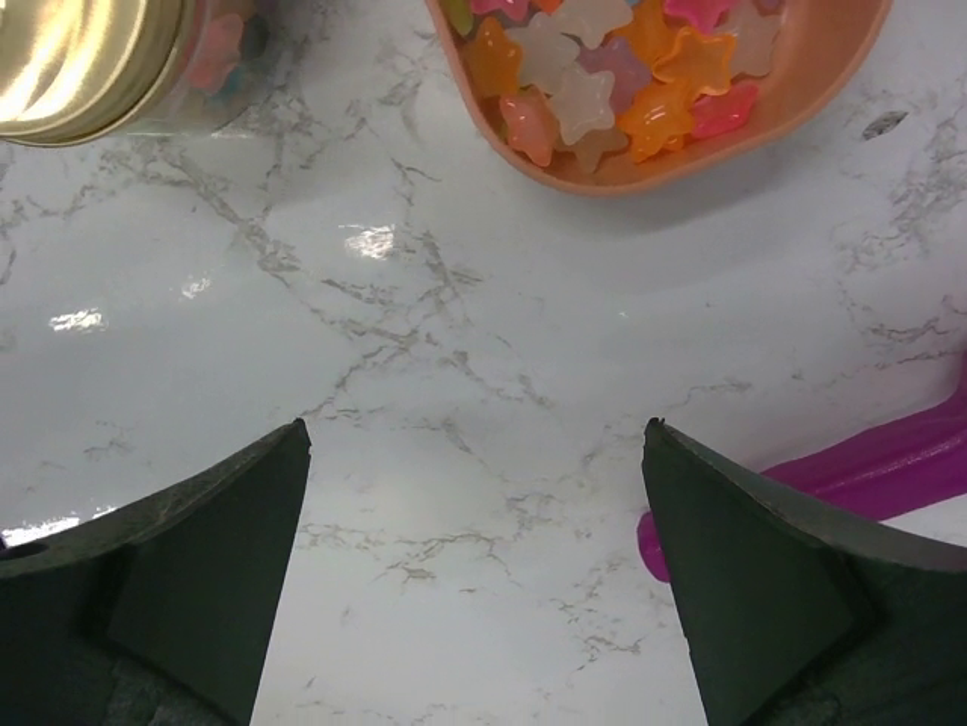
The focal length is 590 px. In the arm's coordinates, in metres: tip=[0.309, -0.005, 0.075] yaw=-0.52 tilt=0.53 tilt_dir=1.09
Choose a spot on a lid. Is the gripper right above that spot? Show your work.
Lid: at (82, 61)
Spot straight below the gripper: (479, 360)
Gap right in the picture ~ -0.078 m
Gap up in the picture ~ 0.088 m
Picture right, in the arm's axes = (cos(yaw), sin(yaw)) = (cos(-0.52), sin(-0.52)) = (0.868, -0.497)
Picture up, in the arm's axes = (-sin(yaw), cos(yaw)) = (0.497, 0.868)
Move = gap right * picture right + gap up * picture up = -0.078 * (0.868, -0.497) + 0.088 * (0.497, 0.868) = (-0.024, 0.115) m
New position = tip + move = (0.309, -0.005) + (-0.024, 0.115) = (0.285, 0.110) m
Length of the move = sqrt((-0.024)**2 + 0.115**2) = 0.117 m
Lined up (within 0.02 m)? 0.117 >= 0.02, so no
